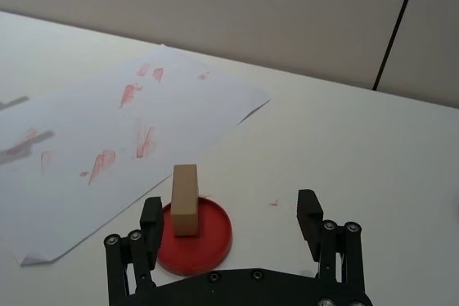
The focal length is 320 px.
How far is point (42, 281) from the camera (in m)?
0.227
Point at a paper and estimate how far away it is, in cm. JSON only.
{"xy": [68, 170], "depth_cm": 30.8}
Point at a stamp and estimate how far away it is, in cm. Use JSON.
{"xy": [183, 198], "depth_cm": 23.8}
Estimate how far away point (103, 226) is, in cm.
26.2
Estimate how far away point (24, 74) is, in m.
0.436
